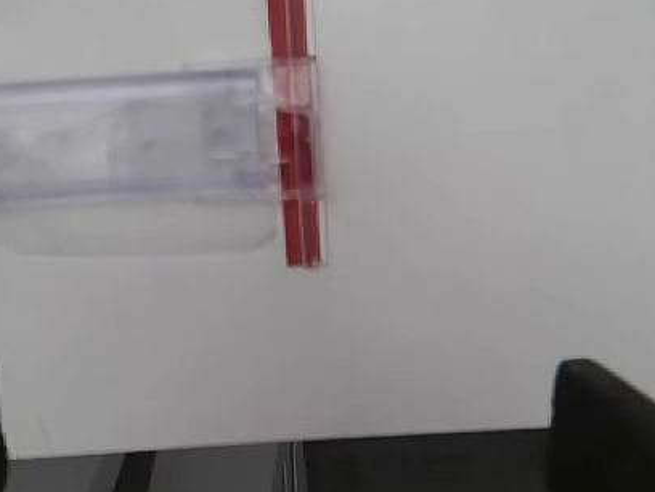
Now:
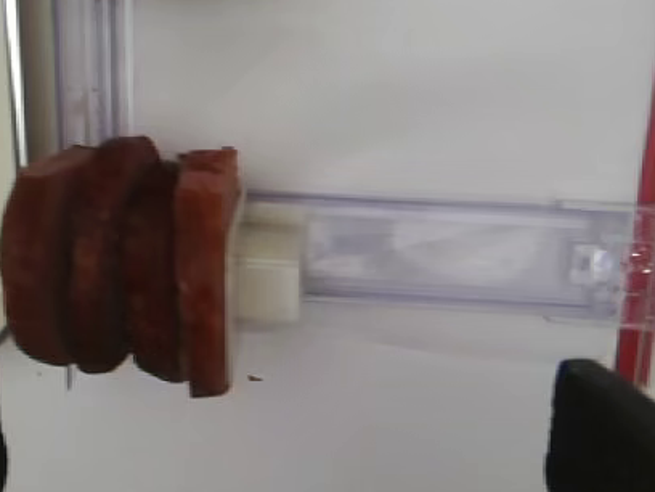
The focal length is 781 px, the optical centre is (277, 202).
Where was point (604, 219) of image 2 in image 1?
[236, 79]
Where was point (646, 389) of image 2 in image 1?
[323, 269]
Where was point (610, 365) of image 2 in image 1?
[280, 243]
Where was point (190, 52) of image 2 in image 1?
out of view
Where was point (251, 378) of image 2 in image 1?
out of view
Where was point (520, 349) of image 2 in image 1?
[181, 238]
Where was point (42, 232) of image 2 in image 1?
out of view
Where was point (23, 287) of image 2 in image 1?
out of view
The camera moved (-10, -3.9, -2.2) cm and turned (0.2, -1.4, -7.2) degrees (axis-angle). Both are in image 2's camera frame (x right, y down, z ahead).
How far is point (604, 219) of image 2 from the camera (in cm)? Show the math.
Match in image 1: (236, 79)
Lens distortion: small
Without the rotation = (236, 79) rotated by (-0.2, 1.4, 7.2) degrees = (271, 79)
Disparity in x = 271 - 604 = -333 px
Pixels from centre = 271 - 277 = -6 px
Depth = (focal length · move right - pixels from centre · move ahead) / disparity = (781 · (-10) - (-6) · (-2.2)) / (-333) = (-7810 - 13.2) / (-333) = -7823.2 / (-333) = 23.5 cm
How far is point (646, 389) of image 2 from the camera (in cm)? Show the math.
Match in image 1: (323, 269)
Lens distortion: small
Without the rotation = (323, 269) rotated by (-0.2, 1.4, 7.2) degrees = (333, 278)
Disparity in x = 333 - 646 = -313 px
Pixels from centre = 333 - 277 = 56 px
Depth = (focal length · move right - pixels from centre · move ahead) / disparity = (781 · (-10) - 56 · (-2.2)) / (-313) = (-7810 - (-123.2)) / (-313) = -7686.8 / (-313) = 24.6 cm
